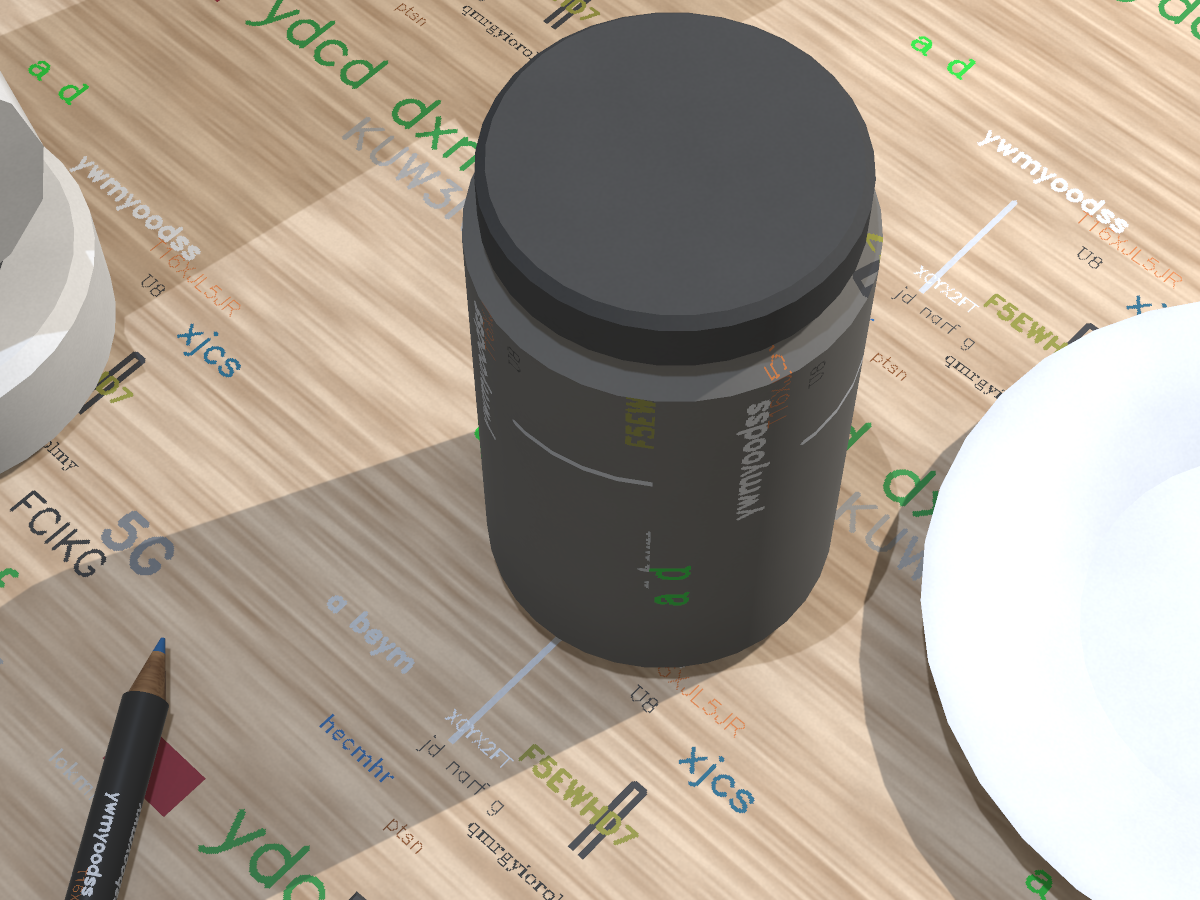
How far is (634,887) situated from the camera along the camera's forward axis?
490mm

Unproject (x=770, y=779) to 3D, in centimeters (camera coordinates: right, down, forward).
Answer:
(3.7, 7.2, 50.2)

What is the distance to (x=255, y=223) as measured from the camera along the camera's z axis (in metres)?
0.580

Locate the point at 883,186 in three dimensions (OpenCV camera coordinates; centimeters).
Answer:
(7.2, -6.7, 58.5)

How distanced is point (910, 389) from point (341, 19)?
18.5cm

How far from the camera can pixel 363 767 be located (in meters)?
0.504

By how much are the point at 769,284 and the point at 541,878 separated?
154mm

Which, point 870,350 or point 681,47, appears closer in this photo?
point 681,47

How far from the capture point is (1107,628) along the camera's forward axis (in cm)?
51.7

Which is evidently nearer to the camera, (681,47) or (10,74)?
(681,47)

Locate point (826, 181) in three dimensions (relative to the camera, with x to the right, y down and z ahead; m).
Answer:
(0.041, -0.048, 0.415)

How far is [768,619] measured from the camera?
506 millimetres

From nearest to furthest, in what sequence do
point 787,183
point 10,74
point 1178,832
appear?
point 787,183 < point 1178,832 < point 10,74

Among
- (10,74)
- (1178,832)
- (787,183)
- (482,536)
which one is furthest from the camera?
(10,74)

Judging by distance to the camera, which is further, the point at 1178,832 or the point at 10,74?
the point at 10,74

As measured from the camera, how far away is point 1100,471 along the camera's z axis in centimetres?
53.2

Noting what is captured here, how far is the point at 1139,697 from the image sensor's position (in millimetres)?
508

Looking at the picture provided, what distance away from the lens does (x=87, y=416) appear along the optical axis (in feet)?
1.805

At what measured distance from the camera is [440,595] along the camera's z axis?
52.5cm

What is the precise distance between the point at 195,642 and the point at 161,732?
2.5cm

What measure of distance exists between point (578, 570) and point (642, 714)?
47mm

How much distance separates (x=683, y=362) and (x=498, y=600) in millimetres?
131

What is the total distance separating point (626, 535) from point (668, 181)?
3.11 inches
